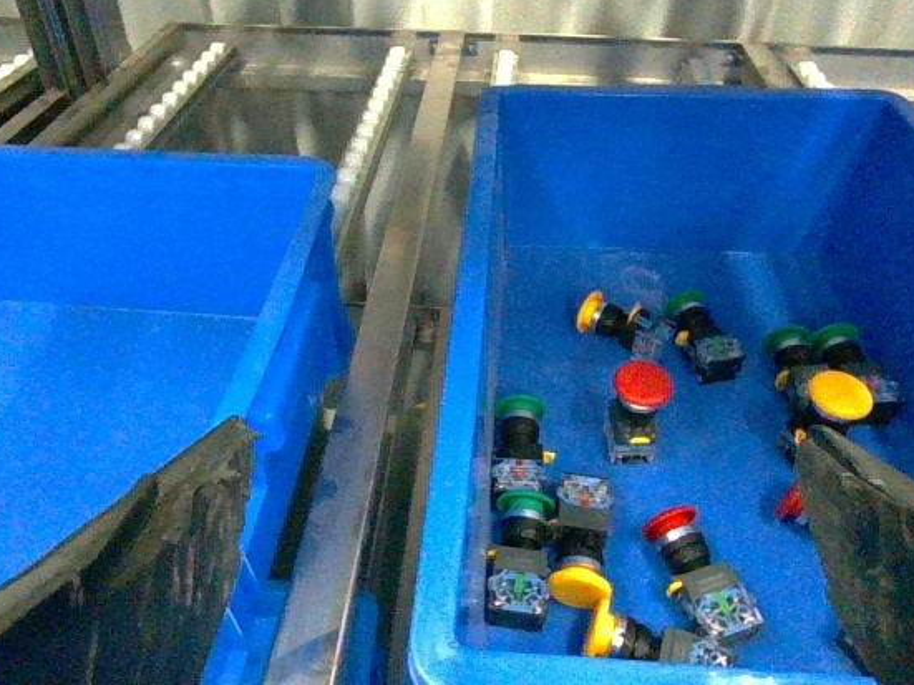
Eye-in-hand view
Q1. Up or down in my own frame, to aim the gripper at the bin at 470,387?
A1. Down.

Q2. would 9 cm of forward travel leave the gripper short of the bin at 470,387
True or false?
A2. True.

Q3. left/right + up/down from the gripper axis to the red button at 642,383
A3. Right by 13 cm and down by 23 cm.

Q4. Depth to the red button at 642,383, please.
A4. Approx. 48 cm.

